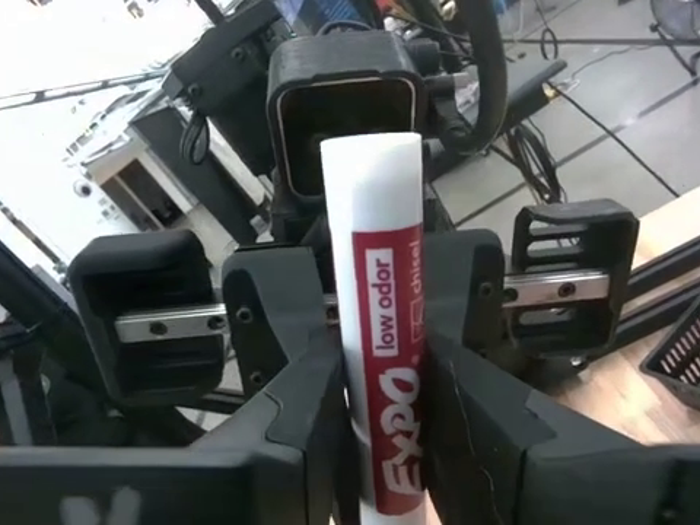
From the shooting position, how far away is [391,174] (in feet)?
0.26

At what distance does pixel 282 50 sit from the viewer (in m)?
0.16

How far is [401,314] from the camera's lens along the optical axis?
8.5 centimetres

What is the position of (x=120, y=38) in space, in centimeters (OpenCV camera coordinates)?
(-203.0, -197.6, 408.3)

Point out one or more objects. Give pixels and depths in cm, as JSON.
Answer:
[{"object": "red EXPO label", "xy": [379, 336], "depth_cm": 8.6}]

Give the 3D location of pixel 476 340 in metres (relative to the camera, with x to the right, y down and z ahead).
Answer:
(0.038, 0.024, 0.145)

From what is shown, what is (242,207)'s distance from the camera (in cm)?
408.2

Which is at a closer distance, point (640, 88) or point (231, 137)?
point (231, 137)

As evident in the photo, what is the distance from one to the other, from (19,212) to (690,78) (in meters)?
4.45

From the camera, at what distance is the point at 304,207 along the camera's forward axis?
0.16 meters

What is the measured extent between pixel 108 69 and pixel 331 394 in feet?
15.68

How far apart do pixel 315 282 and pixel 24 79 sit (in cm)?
447.0

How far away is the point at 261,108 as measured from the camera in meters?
0.20

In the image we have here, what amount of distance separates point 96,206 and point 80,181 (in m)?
0.23

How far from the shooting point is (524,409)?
2.69 inches

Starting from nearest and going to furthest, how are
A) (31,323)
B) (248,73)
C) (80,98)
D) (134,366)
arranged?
1. (134,366)
2. (248,73)
3. (31,323)
4. (80,98)

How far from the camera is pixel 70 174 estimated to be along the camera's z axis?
370.9 cm

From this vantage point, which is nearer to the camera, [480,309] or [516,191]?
[480,309]
